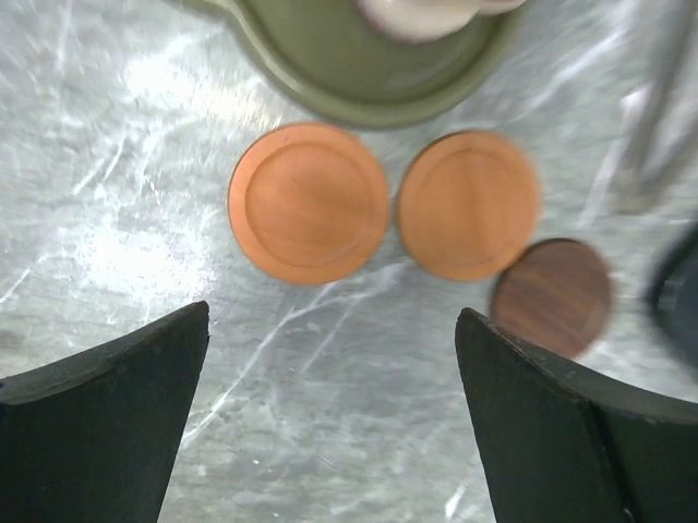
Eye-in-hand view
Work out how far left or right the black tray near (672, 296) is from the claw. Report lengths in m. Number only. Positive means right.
0.235
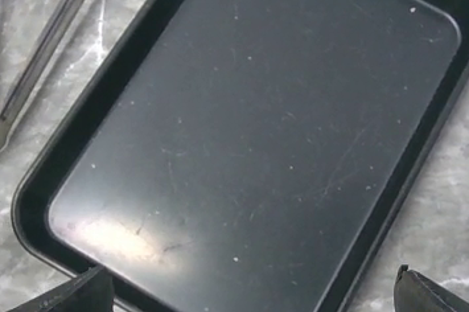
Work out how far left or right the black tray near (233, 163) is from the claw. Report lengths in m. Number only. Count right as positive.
-0.025
